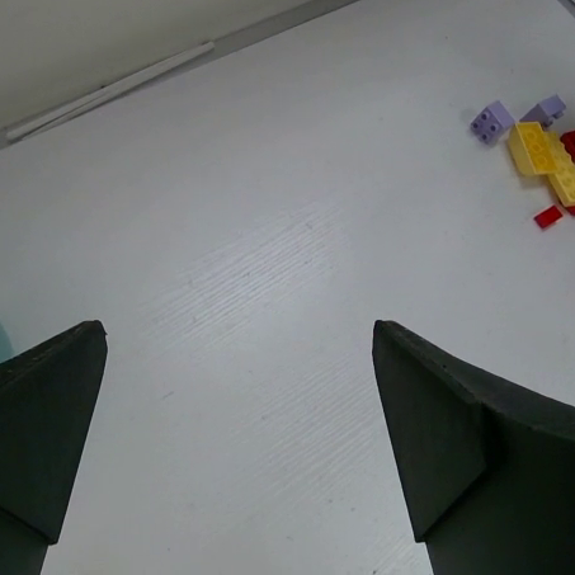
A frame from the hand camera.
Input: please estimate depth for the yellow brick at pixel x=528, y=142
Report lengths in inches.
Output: 21.1
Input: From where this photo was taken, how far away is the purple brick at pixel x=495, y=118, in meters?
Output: 0.526
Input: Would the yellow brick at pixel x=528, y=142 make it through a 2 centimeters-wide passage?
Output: No
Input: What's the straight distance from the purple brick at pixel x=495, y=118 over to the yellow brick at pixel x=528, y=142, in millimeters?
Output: 47
